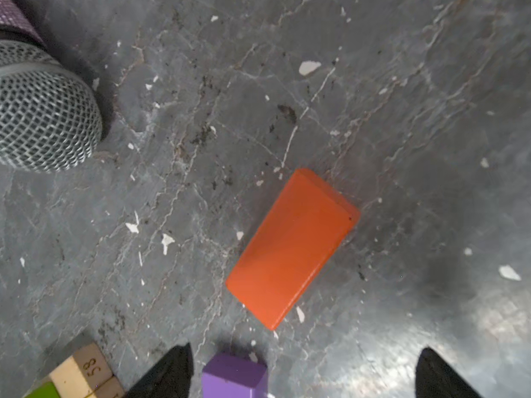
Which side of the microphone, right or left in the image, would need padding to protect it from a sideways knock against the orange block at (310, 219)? right
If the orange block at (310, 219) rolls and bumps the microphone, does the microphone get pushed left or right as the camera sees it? left
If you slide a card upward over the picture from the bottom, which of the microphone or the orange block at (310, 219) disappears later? the microphone
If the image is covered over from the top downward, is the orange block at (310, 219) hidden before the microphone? no
